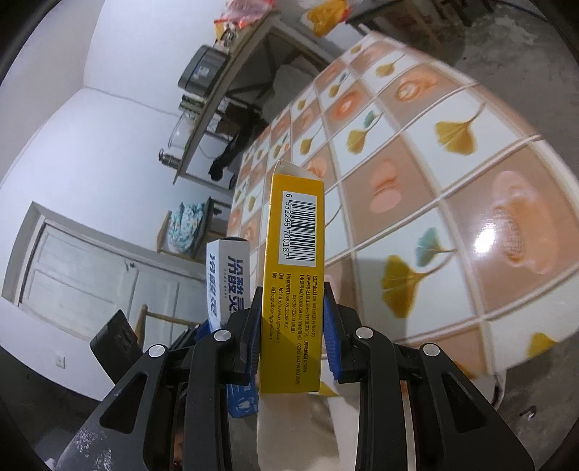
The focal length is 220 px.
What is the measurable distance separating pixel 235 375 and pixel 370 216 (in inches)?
7.16

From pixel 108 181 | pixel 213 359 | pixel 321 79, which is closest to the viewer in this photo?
pixel 213 359

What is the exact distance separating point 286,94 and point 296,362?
1533 millimetres

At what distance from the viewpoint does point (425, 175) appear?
162 mm

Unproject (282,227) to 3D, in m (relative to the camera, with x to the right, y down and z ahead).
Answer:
(-0.007, -0.005, 0.103)

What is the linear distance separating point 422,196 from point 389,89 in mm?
174

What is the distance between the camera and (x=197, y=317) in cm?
178.6

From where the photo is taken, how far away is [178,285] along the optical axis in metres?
1.79

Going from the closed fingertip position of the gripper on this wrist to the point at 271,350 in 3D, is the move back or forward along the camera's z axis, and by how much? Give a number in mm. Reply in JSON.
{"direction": "back", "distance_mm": 38}

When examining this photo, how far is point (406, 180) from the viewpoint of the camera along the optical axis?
0.18 meters

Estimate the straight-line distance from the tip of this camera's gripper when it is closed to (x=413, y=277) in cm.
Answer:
8.9

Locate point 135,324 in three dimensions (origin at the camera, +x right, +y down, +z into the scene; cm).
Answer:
(-134.6, 72.1, 139.1)

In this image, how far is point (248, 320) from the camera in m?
0.09

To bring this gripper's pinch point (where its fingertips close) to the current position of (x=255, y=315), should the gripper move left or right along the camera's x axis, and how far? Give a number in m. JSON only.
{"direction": "left", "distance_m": 0.019}

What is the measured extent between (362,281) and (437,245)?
2.92 inches

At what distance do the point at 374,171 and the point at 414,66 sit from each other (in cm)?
17.4

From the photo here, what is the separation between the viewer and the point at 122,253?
4.958 feet

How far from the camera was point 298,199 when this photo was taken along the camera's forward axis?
10.9 centimetres

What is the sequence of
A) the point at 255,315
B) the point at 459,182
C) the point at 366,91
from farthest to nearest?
the point at 366,91
the point at 459,182
the point at 255,315

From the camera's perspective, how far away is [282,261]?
3.93 inches

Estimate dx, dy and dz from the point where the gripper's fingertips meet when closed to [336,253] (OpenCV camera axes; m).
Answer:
(0.040, -0.021, 0.099)

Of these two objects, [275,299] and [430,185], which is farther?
[430,185]

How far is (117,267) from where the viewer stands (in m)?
1.48

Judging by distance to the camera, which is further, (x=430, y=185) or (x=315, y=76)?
(x=315, y=76)

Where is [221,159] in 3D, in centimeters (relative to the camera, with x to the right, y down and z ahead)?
(-50.3, -52.4, 136.9)

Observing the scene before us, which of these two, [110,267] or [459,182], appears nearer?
[459,182]

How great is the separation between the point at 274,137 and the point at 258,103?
1106 millimetres
